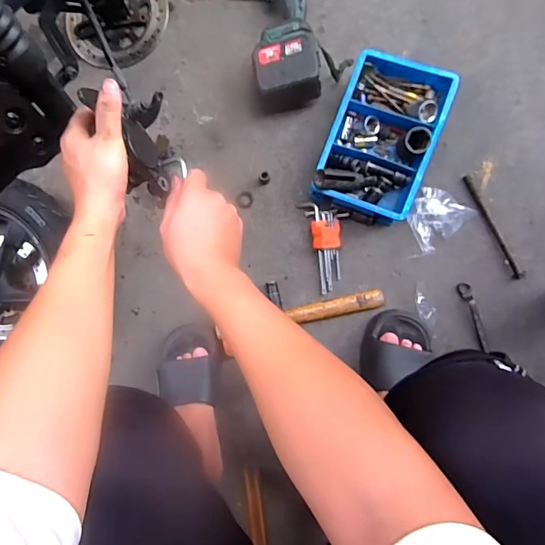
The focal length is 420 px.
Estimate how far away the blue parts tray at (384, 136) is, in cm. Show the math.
Opposite edges: (409, 60), (351, 215)
Real size ≈ 29.6 cm
Size in pixels = √((409 − 351)² + (215 − 60)²) = 165 px
Distance from the camera = focal length × real size ÷ size in pixels = 420 × 29.6 ÷ 165 = 75.3 cm
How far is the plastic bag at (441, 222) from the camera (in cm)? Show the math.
Opposite edges: (422, 252), (472, 208)
Real size ≈ 12.0 cm
Size in pixels = √((472 − 422)² + (252 − 208)²) = 67 px
Distance from the camera = focal length × real size ÷ size in pixels = 420 × 12.0 ÷ 67 = 75.2 cm
